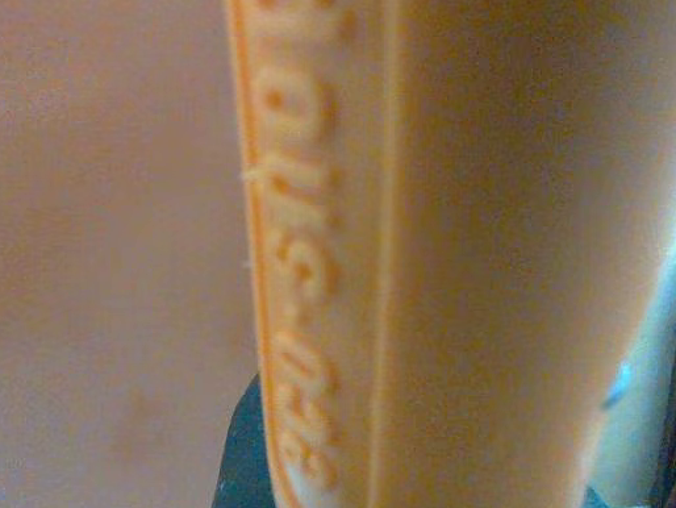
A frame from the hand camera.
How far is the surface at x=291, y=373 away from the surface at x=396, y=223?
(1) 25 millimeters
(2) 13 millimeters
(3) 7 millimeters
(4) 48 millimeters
(1)
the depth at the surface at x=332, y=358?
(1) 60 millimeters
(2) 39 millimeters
(1)
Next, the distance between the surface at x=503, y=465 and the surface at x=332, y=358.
24 millimeters
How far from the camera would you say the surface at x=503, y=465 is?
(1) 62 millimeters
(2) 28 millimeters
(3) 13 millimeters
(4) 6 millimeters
(1)
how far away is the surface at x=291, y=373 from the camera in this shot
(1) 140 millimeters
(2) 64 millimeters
(2)
